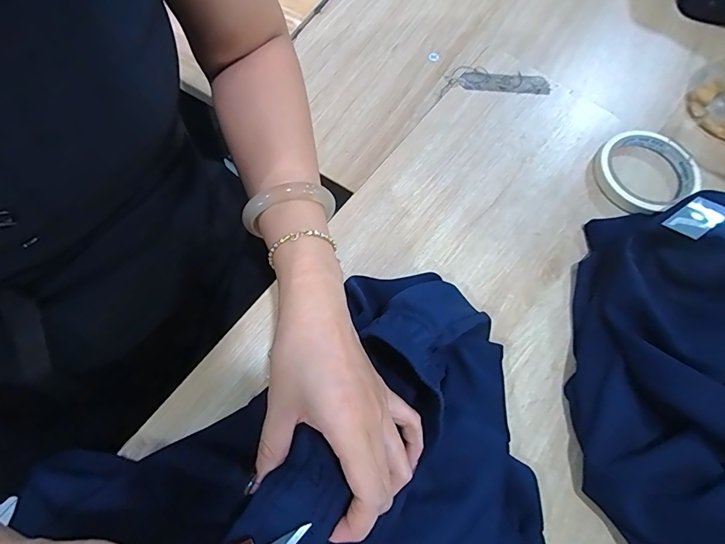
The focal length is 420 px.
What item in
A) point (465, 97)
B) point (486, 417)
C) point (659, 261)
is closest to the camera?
point (486, 417)

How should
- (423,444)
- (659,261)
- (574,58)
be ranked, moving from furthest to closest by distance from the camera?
(574,58), (659,261), (423,444)

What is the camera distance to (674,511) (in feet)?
1.025

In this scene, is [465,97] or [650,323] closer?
[650,323]

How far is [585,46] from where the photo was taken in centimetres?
58.6

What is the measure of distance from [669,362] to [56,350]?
17.73 inches

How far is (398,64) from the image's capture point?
1.735 ft

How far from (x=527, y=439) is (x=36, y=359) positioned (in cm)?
37.6

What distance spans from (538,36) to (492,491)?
546 mm

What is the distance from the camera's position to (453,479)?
31.0 centimetres

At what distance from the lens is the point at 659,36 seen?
0.597 metres

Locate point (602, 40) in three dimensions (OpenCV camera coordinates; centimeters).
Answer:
(31.3, -30.7, 58.9)

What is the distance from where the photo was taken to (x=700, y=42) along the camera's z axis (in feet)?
2.034

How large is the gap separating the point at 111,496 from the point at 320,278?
8.62 inches

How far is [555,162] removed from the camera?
0.454 meters

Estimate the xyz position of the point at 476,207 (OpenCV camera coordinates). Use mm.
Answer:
(109, -62, 420)

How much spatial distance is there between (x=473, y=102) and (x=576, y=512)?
0.392 meters

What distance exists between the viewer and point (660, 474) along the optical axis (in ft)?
1.058

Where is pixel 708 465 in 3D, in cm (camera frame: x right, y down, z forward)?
(23.8, 13.5, 31.8)

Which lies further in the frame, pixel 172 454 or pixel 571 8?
pixel 571 8

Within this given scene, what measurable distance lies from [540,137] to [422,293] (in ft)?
0.805

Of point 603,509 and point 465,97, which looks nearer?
point 603,509

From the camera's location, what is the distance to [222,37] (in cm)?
28.4
